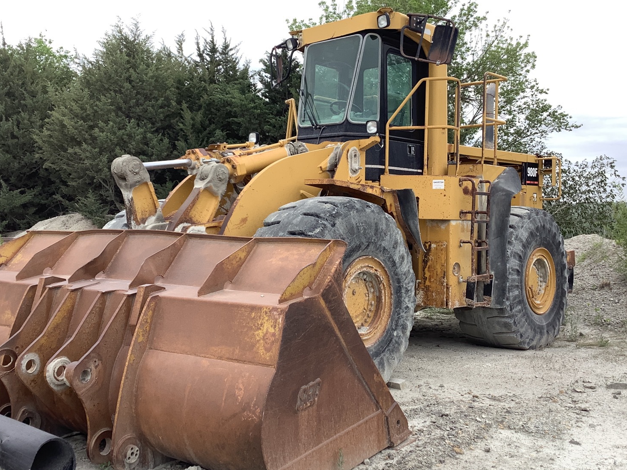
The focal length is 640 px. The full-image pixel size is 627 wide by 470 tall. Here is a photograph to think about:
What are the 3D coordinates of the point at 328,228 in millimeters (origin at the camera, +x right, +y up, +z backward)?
(107, 50, -4553)

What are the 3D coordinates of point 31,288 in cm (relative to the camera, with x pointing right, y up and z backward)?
(-176, -33, -395)

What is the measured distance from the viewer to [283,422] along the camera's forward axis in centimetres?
301

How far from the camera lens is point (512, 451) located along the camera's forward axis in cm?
390

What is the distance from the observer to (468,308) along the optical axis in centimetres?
682

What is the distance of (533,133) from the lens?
20.3 meters

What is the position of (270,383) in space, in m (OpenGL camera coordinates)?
(-0.20, -0.69, -2.96)

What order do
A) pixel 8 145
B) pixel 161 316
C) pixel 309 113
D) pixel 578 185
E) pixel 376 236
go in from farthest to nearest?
pixel 8 145 > pixel 578 185 > pixel 309 113 > pixel 376 236 > pixel 161 316

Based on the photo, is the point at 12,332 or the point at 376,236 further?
the point at 376,236

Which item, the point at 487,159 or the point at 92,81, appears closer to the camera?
the point at 487,159

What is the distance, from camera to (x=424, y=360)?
252 inches

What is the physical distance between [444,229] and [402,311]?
1.21 meters

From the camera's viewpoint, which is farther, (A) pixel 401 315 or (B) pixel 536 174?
(B) pixel 536 174

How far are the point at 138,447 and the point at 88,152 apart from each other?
15.3 metres

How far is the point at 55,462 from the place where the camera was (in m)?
3.29

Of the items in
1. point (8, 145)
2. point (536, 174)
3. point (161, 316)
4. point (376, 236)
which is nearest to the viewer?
point (161, 316)

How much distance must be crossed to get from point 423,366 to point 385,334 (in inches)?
50.6

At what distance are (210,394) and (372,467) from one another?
3.50ft

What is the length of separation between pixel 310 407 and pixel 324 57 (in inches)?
170

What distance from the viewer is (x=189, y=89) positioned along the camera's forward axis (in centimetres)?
1837

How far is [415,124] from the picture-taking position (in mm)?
6694

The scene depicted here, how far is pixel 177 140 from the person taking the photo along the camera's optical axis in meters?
18.0

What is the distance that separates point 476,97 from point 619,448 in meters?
12.7
